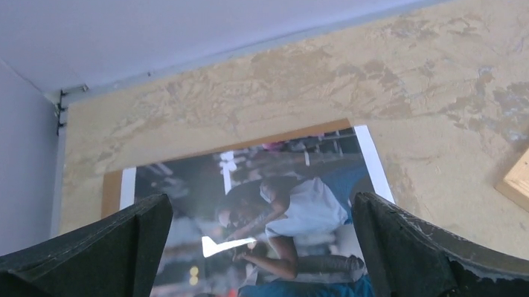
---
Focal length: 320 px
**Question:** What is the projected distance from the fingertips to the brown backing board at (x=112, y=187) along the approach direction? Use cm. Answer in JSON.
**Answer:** {"estimate_cm": 13.4}

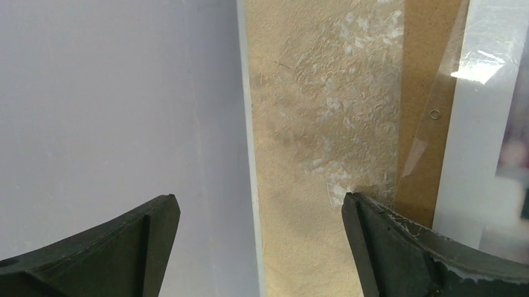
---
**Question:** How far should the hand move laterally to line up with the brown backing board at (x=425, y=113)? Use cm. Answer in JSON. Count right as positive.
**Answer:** {"right_cm": 6.2}

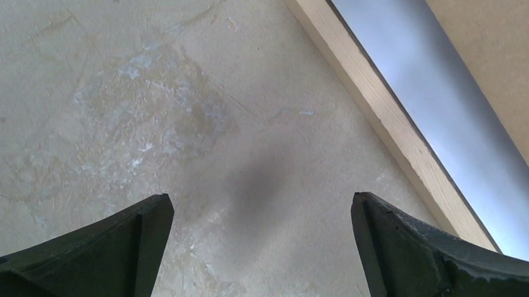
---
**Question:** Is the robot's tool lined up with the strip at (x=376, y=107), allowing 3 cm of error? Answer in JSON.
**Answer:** {"estimate": false}

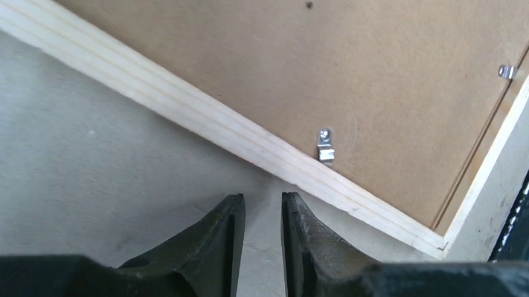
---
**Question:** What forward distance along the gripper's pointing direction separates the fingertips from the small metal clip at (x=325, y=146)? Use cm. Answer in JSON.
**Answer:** {"estimate_cm": 2.6}

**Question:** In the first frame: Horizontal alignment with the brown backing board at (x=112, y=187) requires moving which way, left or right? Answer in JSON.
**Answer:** {"estimate": "left"}

